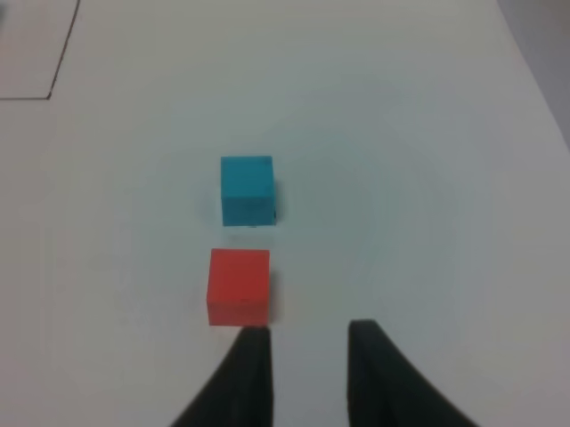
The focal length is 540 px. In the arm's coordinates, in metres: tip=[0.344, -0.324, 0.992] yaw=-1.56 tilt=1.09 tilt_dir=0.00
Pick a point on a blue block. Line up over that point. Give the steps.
Blue block: pixel (248, 184)
Going straight down, the gripper lands: below the image
Offset right in the image: about -0.018 m
Offset up in the image: about 0.226 m
Image right, in the arm's axes = (cos(yaw), sin(yaw)) = (cos(-1.56), sin(-1.56)) = (0.011, -1.000)
Image up, in the arm's axes = (-sin(yaw), cos(yaw)) = (1.000, 0.011)
Move = offset right * image right + offset up * image up = -0.018 * (0.011, -1.000) + 0.226 * (1.000, 0.011) = (0.226, 0.020) m
Target = tip + move = (0.344, -0.324) + (0.226, 0.020) = (0.570, -0.304) m
Distance to move = sqrt(0.226^2 + 0.020^2) = 0.227 m
Lined up already (within 0.02 m)? 0.227 >= 0.02, so no
